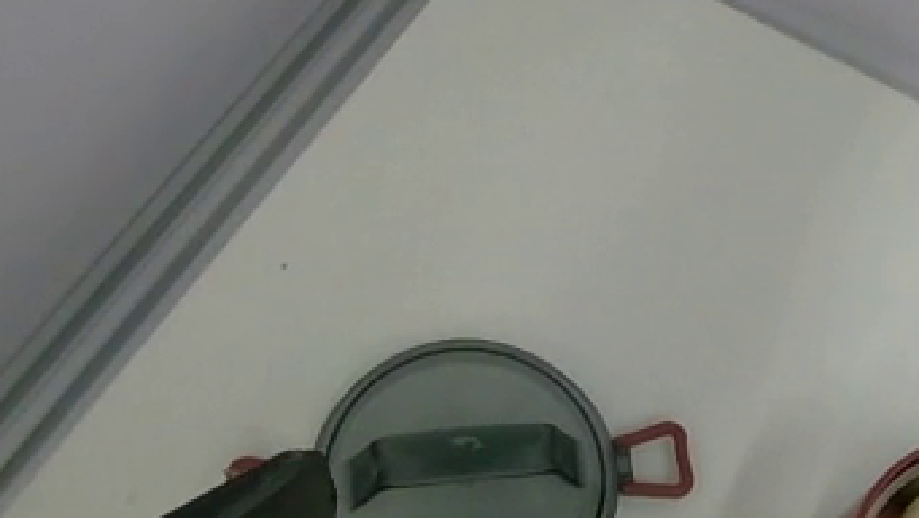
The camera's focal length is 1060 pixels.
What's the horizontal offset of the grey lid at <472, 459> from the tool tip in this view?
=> Left 6.8 cm
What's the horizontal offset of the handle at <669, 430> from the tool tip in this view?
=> Right 2.1 cm
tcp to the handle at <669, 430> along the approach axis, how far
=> About 22.4 cm
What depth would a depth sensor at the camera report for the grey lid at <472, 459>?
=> About 46.6 cm
